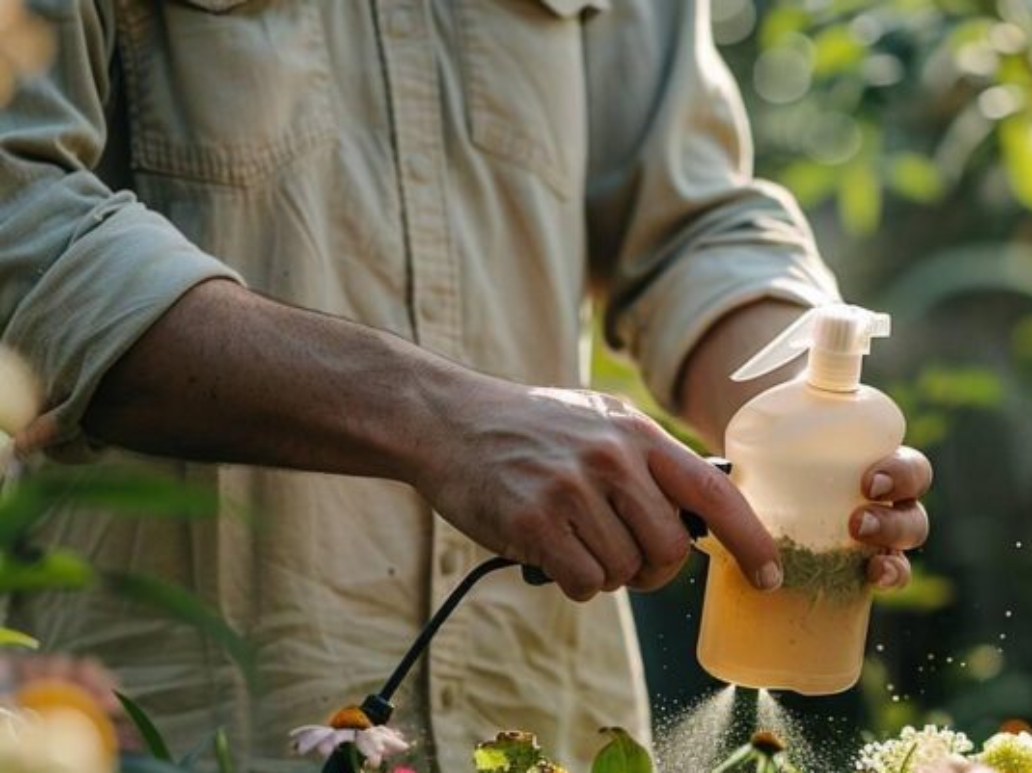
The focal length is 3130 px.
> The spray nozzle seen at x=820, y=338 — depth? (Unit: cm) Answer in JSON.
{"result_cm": 155.8}
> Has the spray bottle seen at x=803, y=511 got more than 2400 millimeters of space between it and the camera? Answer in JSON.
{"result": false}
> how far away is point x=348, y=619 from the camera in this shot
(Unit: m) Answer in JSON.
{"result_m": 1.876}
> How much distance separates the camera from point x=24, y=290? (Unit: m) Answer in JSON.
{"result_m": 1.654}
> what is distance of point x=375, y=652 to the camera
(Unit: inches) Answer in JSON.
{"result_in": 74.4}
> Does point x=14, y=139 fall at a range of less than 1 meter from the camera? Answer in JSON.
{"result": false}
